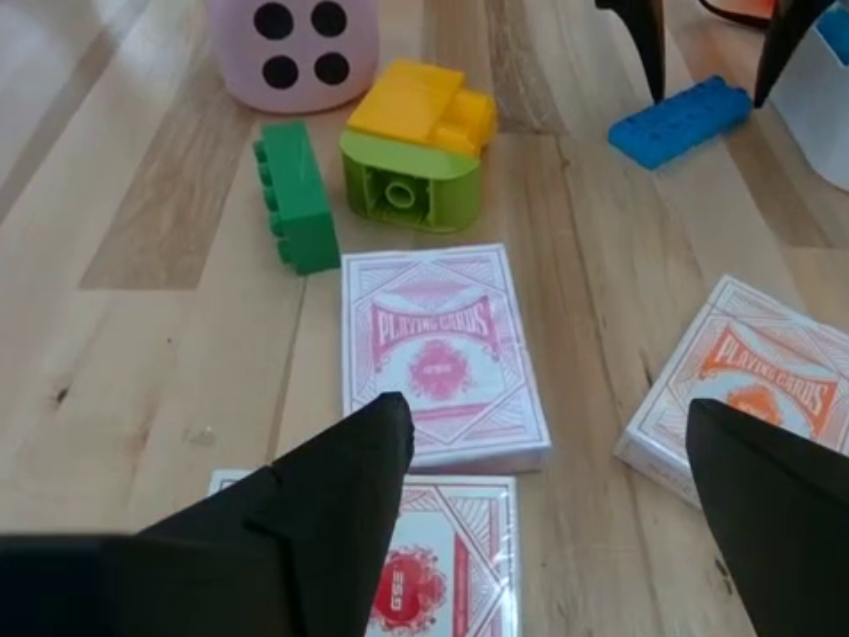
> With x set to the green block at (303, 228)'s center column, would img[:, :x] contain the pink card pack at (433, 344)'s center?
no
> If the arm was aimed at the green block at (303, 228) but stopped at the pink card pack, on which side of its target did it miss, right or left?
right
